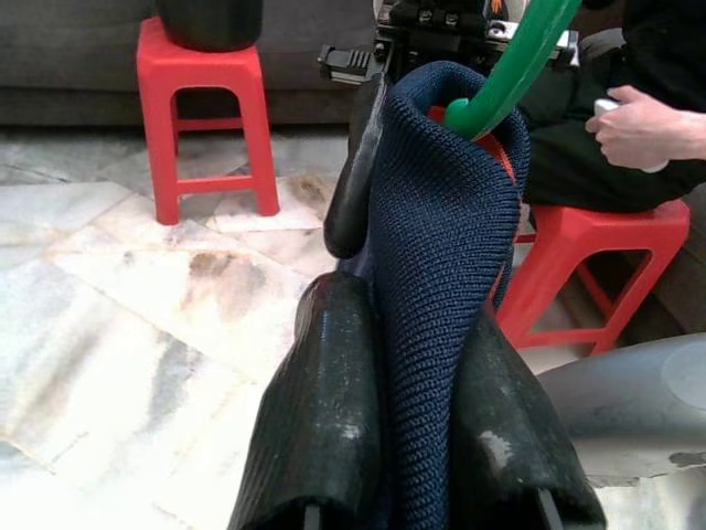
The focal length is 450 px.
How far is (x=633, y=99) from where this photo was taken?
588 mm

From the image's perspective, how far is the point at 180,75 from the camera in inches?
39.15

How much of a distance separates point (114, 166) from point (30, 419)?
78.1 centimetres

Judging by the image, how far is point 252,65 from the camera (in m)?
1.050

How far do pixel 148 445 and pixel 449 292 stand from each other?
2.976 feet

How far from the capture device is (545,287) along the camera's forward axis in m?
0.855

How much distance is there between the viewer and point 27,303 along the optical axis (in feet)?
3.173

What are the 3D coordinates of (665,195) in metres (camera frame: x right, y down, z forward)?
(0.510, -0.112, 0.727)

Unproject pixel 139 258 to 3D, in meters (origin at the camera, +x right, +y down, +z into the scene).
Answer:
(-0.539, -0.012, 1.093)

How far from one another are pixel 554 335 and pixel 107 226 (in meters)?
1.151

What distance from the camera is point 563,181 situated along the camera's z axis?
2.387 ft

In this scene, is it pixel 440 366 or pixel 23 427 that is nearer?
pixel 440 366

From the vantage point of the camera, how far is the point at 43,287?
1000 mm

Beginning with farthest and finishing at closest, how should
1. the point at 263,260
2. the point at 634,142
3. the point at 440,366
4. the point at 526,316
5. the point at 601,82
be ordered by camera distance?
the point at 263,260, the point at 526,316, the point at 601,82, the point at 634,142, the point at 440,366

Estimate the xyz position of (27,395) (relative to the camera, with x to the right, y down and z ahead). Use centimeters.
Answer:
(-62.8, 25.1, 83.6)

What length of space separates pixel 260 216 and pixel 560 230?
32.04 inches

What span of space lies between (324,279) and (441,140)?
3.2cm

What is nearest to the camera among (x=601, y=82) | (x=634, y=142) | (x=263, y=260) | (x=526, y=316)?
(x=634, y=142)

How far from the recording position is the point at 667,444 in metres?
0.302

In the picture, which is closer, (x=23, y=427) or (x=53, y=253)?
(x=23, y=427)

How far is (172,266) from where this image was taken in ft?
3.576

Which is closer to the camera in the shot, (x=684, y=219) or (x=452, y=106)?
(x=452, y=106)
